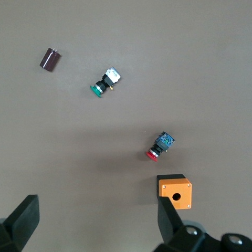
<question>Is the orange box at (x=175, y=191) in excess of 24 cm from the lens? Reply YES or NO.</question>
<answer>YES</answer>
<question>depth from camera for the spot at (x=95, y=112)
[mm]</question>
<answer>542 mm</answer>
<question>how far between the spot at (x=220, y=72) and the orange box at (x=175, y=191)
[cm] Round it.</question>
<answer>33 cm</answer>
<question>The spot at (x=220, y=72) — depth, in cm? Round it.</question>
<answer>55 cm</answer>
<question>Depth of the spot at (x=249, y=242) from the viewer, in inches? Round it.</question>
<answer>4 in</answer>
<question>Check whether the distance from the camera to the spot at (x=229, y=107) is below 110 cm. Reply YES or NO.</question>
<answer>YES</answer>
